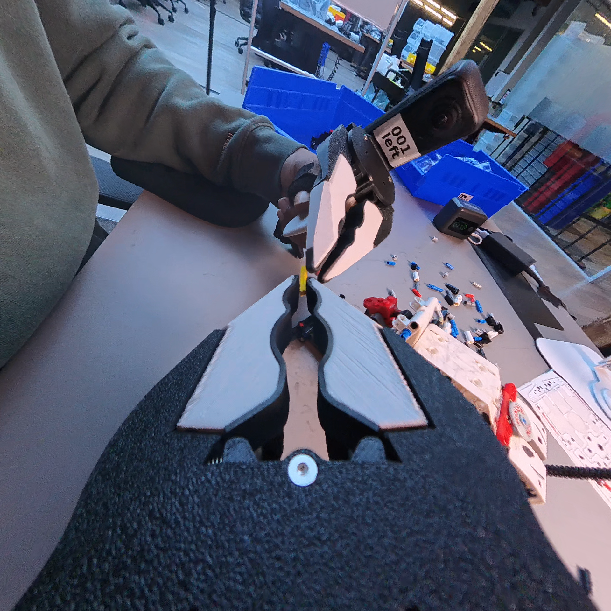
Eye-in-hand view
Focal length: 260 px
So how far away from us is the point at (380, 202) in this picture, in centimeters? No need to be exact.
The camera is 23 centimeters from the point at (380, 202).
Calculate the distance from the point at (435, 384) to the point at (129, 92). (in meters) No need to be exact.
About 0.36 meters apart.
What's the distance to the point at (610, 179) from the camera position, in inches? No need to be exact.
129 inches or so.
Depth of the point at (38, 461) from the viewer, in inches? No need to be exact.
Its depth is about 5 inches.
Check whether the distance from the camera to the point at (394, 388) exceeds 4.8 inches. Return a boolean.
false
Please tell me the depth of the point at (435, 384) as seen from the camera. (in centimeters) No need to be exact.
It's roughly 7 centimeters from the lens.
